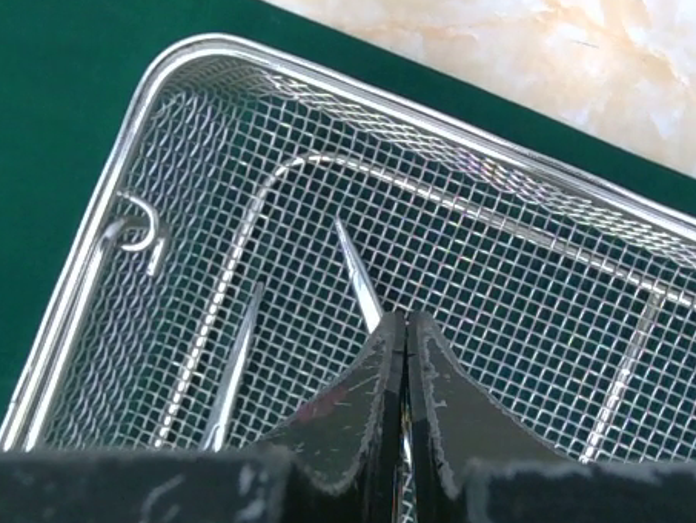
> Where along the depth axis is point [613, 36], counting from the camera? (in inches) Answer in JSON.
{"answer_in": 9.5}
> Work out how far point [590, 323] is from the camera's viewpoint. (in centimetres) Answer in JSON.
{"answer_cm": 24.2}
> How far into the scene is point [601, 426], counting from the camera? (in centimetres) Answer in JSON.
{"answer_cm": 24.2}
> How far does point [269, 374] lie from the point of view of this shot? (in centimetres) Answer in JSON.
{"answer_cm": 27.0}
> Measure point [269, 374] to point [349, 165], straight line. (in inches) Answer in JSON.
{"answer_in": 3.5}
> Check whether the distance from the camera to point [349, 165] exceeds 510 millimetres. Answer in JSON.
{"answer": false}
